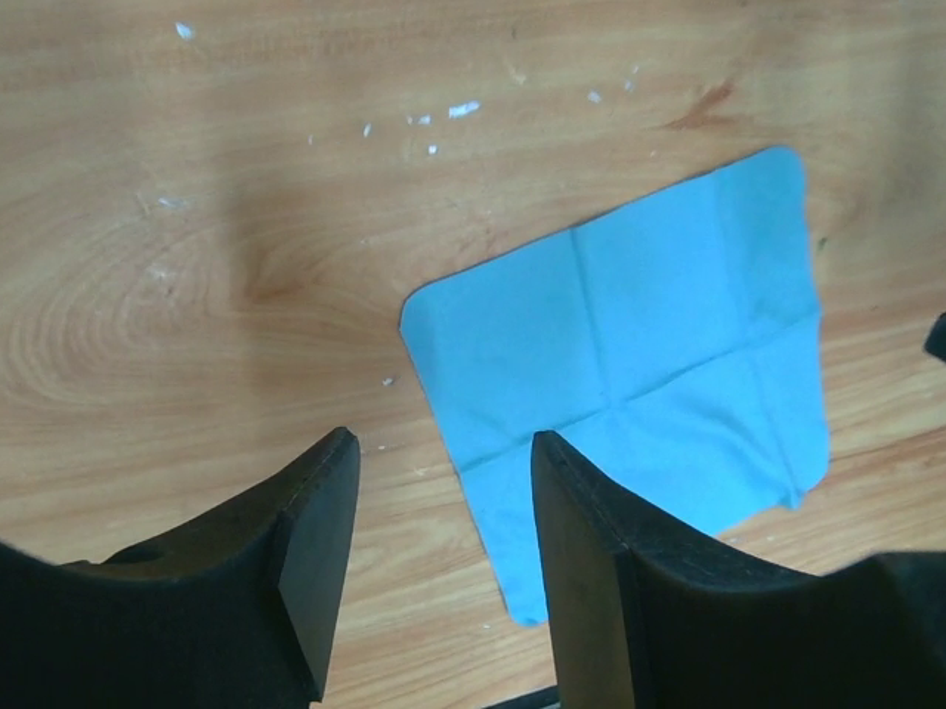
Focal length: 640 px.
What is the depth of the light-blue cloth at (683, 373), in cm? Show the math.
Physical size ≈ 13.8 cm
Opposite edges: (455, 465), (820, 319)
Size in the image = sqrt((820 - 455)^2 + (465 - 319)^2) = 393 px
Depth = focal length * physical size / size in the image = 640 * 13.8 / 393 = 22.5 cm
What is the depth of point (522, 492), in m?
0.213
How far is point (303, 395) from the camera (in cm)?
18.4
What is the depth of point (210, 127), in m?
0.157
